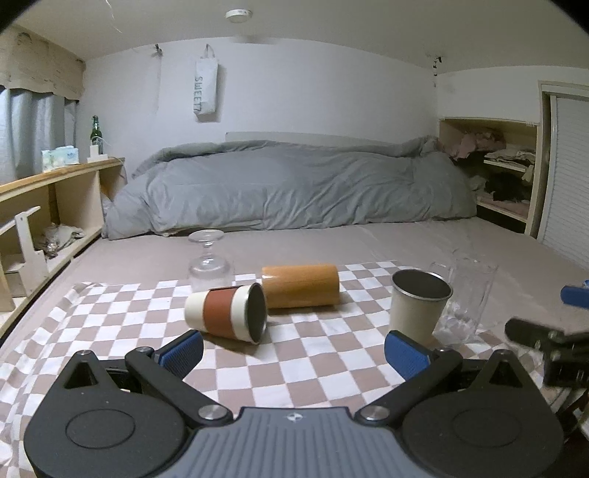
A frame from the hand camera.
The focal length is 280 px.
the checkered cloth at (302, 368) distance from lens (centimetres): 33.0
Euclidean distance the orange-brown cylinder cup at (300, 286) to the grey duvet at (295, 191) (centimetres): 78.2
how much farther the surface at (376, 131) is than the orange-brown cylinder cup at (300, 286) (centimetres): 102.9
the surface at (264, 81) observed depth (centimetres): 119.9
depth diff the grey duvet at (295, 191) - the cream metal cup at (418, 305) (centimetres): 83.0
